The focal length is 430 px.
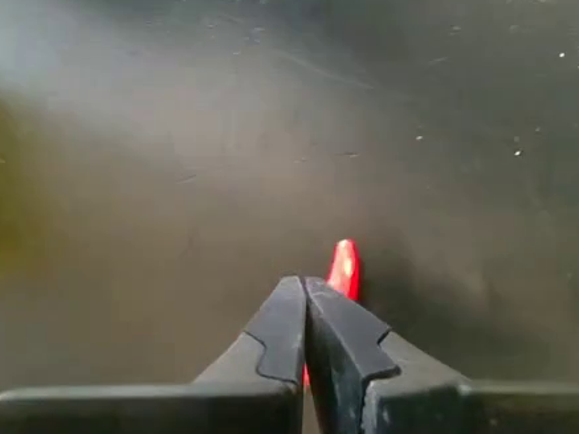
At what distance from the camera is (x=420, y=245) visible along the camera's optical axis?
0.161 metres

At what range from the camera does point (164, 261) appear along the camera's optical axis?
185 millimetres

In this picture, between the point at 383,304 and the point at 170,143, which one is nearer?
the point at 383,304

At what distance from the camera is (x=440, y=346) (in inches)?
6.21

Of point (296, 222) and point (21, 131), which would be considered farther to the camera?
point (21, 131)

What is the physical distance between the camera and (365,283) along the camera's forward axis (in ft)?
0.541

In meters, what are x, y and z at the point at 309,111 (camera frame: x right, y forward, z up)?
(0.008, 0.173, 0.042)

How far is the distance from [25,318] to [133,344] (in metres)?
0.061

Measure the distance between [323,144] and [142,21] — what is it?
4.06 inches

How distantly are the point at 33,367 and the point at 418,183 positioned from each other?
0.636ft

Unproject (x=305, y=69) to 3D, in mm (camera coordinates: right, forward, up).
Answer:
(6, 174, 59)

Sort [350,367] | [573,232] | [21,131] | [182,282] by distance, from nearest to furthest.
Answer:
[350,367] < [573,232] < [182,282] < [21,131]

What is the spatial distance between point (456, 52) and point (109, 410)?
166mm

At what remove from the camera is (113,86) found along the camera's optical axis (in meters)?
0.195

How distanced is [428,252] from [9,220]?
0.196 metres

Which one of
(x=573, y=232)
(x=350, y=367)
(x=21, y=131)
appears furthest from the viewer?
(x=21, y=131)

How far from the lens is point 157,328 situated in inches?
7.27

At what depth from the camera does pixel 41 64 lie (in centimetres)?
20.6

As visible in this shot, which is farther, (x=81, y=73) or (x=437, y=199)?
(x=81, y=73)

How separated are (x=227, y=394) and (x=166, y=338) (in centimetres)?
16.2

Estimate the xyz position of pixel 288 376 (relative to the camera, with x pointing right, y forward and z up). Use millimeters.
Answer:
(0, 60, -22)

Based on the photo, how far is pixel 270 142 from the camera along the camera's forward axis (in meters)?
0.176

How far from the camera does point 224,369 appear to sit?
61 millimetres
